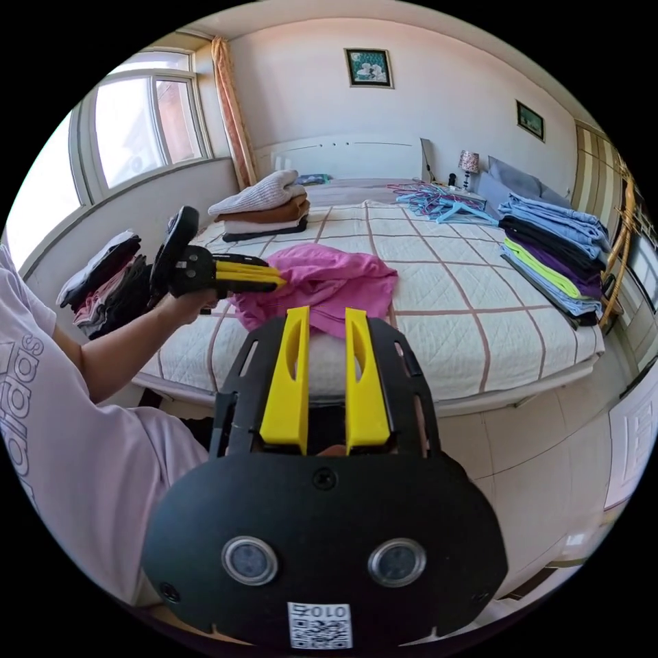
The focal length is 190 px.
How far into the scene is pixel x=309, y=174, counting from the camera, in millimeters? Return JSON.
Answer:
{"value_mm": 1617}
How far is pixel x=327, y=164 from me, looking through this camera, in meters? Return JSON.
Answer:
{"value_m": 1.535}
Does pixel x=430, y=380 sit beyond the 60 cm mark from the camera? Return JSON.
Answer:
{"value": false}
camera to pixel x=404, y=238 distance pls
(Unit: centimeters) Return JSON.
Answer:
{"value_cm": 55.1}
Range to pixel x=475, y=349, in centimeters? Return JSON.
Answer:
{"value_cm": 28.6}
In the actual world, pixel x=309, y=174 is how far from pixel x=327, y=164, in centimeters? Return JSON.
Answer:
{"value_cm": 21.7}
